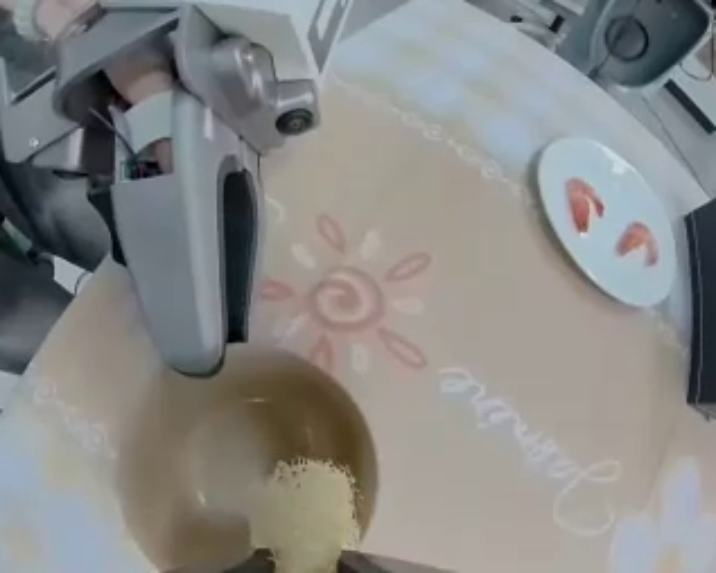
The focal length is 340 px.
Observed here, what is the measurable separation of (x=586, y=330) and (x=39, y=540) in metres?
0.416

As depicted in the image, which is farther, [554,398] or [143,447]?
[554,398]

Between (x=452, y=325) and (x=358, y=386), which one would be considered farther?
(x=452, y=325)

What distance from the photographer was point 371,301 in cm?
21.7

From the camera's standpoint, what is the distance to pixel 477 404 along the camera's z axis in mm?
202

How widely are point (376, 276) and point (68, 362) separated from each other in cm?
21.0

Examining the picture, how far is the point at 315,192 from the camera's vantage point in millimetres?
242

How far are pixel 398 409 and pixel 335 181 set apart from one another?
0.161m

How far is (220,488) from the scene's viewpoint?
159 millimetres

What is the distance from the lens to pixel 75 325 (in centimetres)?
18.2

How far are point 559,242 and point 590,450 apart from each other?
0.155m

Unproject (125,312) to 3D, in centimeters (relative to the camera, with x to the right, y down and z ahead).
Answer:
(-14.8, 1.0, 19.1)

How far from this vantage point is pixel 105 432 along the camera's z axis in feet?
0.525

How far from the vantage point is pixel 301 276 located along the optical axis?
21.6 cm

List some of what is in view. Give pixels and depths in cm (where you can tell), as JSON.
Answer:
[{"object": "yellow mesh scrubber", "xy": [312, 513]}, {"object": "brown bowl", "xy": [170, 468], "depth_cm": 15.9}]

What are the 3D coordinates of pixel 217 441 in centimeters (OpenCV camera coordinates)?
(-8.0, 8.6, 16.9)

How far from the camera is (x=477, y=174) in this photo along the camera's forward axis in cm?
27.1

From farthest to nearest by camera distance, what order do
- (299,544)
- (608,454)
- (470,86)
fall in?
(470,86), (608,454), (299,544)
